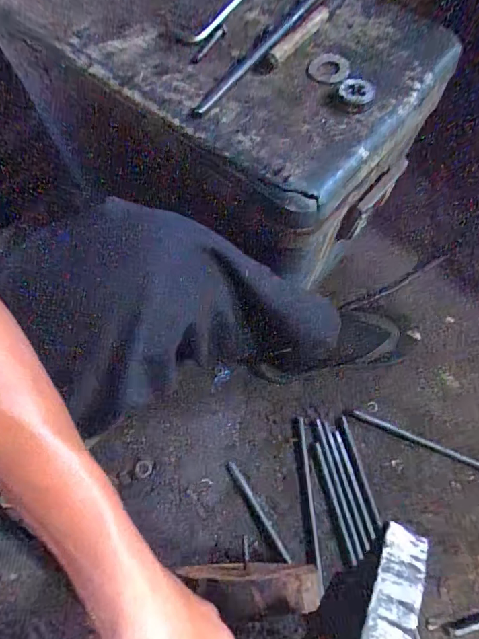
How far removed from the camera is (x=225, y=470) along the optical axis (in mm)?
639

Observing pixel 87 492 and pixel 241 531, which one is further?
pixel 241 531

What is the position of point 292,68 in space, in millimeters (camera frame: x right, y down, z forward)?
(55, -263, 439)

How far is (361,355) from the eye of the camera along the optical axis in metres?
0.67

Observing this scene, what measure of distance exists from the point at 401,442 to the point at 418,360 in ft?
0.45

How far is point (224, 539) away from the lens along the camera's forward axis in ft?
2.04

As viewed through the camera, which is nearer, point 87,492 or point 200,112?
point 87,492

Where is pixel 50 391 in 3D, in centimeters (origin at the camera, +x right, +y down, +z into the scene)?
(-11.1, 4.2, 24.6)

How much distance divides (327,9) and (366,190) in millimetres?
192

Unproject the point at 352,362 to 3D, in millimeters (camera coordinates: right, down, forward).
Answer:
(179, 68, 663)

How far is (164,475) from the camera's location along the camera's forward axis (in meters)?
0.63

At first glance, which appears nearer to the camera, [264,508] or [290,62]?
[290,62]

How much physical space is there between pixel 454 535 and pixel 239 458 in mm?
338

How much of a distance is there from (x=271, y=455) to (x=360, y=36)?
563 mm

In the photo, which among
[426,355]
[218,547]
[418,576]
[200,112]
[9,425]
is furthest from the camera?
[426,355]

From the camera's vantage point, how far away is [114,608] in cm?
22.6

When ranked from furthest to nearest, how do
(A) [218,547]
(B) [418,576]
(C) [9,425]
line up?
(A) [218,547] > (B) [418,576] > (C) [9,425]

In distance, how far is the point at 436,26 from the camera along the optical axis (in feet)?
1.38

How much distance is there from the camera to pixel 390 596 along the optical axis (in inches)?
12.18

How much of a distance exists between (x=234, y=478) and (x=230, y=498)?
30mm

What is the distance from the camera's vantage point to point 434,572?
23.63 inches

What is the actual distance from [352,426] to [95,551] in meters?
0.51
